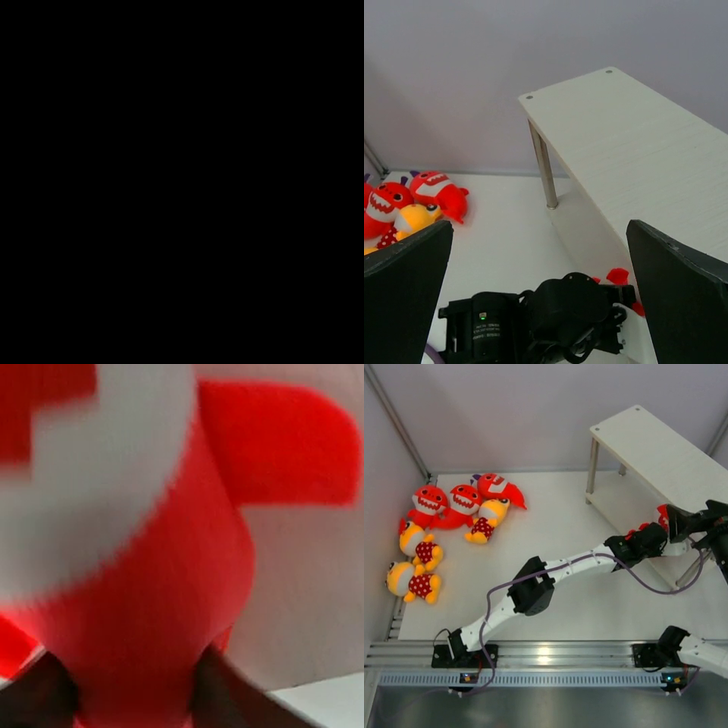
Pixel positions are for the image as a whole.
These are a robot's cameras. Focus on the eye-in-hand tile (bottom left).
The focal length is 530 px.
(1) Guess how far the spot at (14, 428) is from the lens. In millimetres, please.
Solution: It's roughly 92 millimetres from the lens.
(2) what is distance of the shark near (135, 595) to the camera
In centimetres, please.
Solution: Around 11.0 centimetres.
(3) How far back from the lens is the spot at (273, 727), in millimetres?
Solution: Around 82 millimetres.
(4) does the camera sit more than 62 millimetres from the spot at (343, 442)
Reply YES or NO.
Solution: YES
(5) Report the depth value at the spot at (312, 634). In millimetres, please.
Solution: About 149 millimetres.
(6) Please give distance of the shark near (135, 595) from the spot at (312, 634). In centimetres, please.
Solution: Just about 6.2 centimetres.
